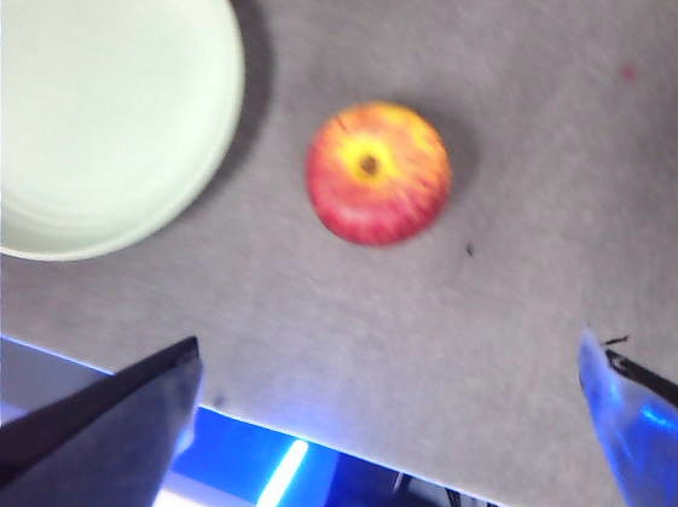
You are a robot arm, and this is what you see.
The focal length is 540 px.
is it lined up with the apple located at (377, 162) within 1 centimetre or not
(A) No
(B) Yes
(A) No
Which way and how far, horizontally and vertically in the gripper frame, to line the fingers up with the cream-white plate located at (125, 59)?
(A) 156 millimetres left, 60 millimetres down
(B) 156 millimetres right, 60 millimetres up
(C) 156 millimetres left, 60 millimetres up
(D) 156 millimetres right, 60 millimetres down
(C) 156 millimetres left, 60 millimetres up
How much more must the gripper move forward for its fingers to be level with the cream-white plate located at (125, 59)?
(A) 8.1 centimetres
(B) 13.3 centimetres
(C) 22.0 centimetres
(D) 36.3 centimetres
(C) 22.0 centimetres
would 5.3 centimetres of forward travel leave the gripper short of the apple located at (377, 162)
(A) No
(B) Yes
(B) Yes
